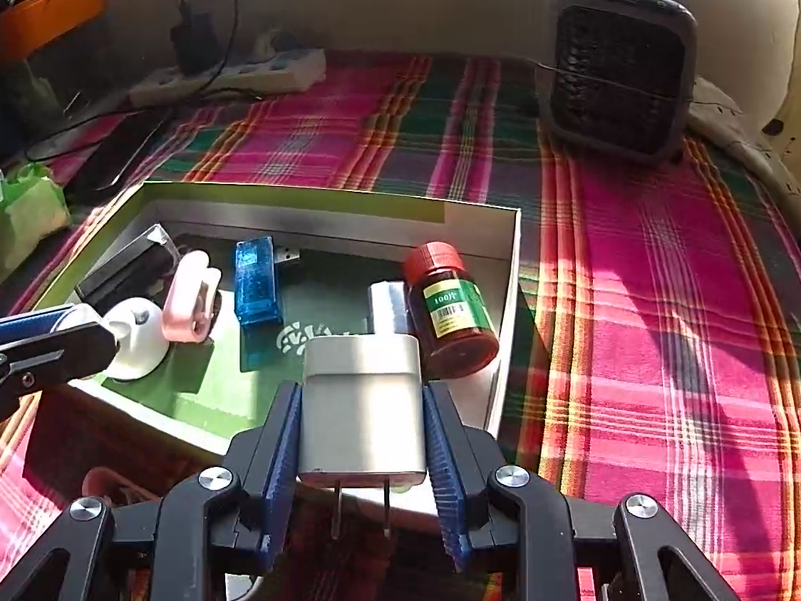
width across the red-capped bottle ... 31 mm
the red-capped bottle depth from viewpoint ... 162 mm
the plaid cloth observed depth ... 172 mm
the red-capped bottle length estimate ... 61 mm
the power strip depth value ... 414 mm
